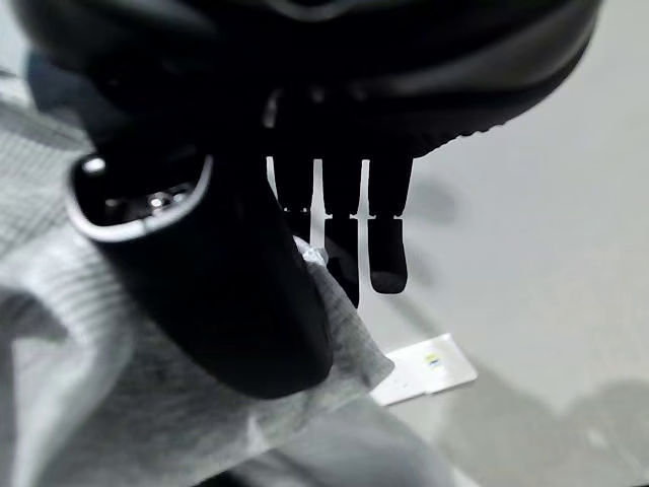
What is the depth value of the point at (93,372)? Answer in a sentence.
The point at (93,372) sits 6.7 centimeters from the camera.

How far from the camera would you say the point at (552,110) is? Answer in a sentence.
The point at (552,110) has a depth from the camera of 40.8 centimeters.

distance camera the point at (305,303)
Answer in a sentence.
The photo places the point at (305,303) at a depth of 7.6 centimeters.

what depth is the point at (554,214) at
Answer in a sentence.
The depth at the point at (554,214) is 38.9 centimeters.

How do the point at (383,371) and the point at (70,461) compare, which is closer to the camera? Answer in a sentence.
Looking at the point at (383,371) and the point at (70,461), what sits nearer the lens is the point at (70,461).

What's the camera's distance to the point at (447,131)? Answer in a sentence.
From the look of it, the point at (447,131) is 6.2 centimeters from the camera.

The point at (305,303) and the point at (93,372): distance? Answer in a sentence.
In the real scene, the point at (305,303) and the point at (93,372) are separated by 4.9 centimeters, point to point.

